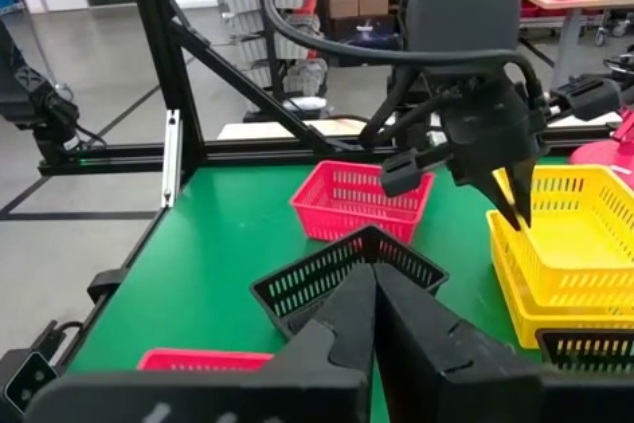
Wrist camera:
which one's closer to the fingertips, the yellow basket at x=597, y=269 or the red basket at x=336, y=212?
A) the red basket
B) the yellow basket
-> B
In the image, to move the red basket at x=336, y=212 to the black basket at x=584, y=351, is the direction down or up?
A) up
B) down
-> B
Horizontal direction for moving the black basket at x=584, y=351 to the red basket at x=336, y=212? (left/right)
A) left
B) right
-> A
